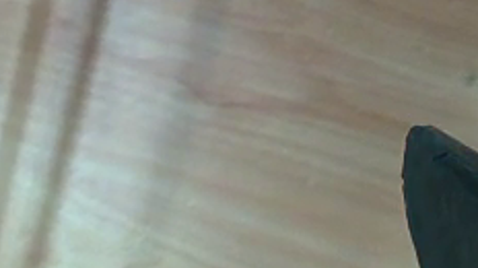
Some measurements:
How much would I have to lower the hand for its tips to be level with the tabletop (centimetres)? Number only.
13.6
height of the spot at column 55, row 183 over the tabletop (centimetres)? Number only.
0.0
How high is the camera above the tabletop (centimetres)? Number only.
27.6
